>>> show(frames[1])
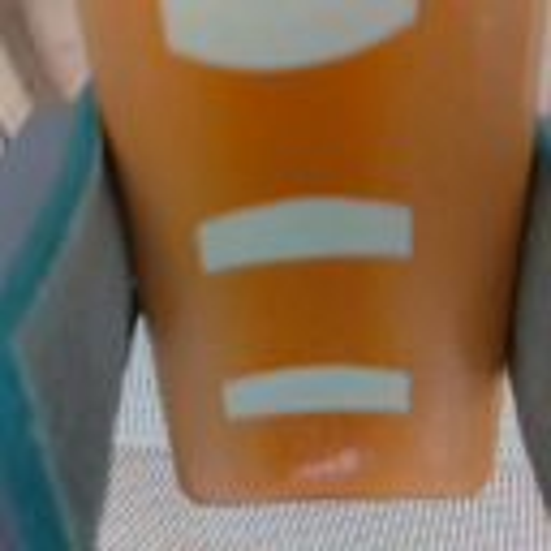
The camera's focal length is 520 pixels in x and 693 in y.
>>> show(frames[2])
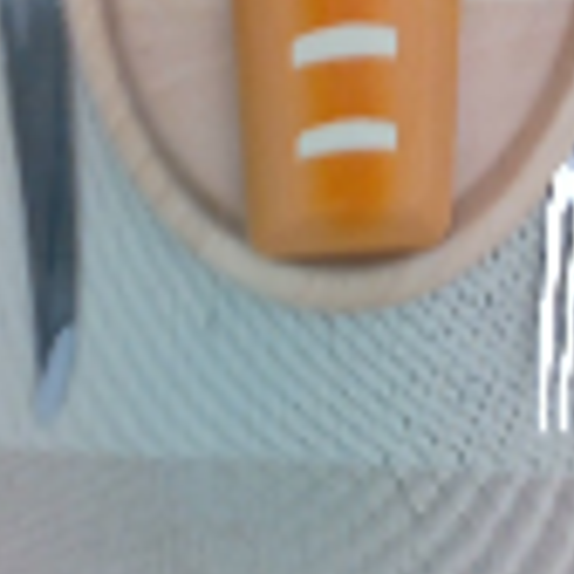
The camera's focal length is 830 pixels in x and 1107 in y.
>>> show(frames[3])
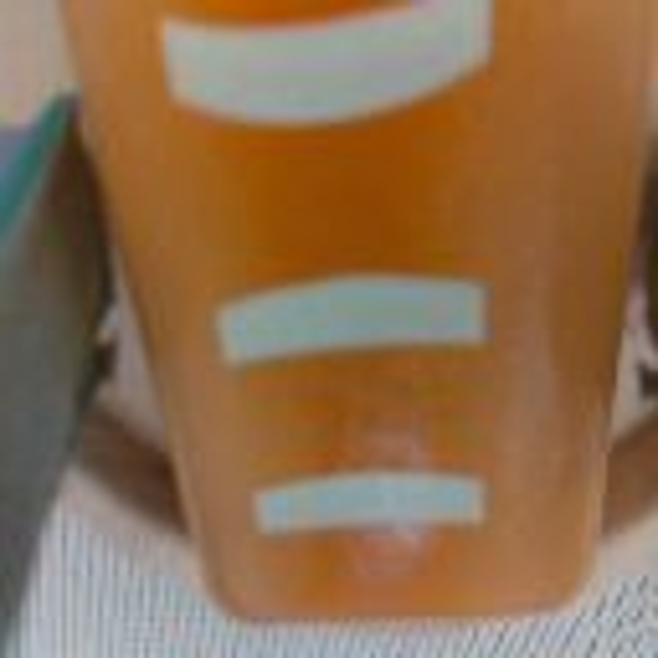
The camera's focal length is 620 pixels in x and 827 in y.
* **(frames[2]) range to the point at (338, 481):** 27.2 centimetres
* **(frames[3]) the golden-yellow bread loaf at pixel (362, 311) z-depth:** 6.5 centimetres
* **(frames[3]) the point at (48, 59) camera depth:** 8.1 centimetres
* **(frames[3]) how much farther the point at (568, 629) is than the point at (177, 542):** 3.4 centimetres
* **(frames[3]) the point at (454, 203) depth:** 6.1 centimetres
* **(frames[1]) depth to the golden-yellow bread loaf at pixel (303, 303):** 6.8 centimetres
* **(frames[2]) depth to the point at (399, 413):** 26.6 centimetres
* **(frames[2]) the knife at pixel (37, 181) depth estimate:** 23.1 centimetres
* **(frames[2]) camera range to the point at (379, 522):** 27.8 centimetres
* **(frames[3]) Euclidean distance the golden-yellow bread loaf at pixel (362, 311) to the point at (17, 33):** 5.2 centimetres
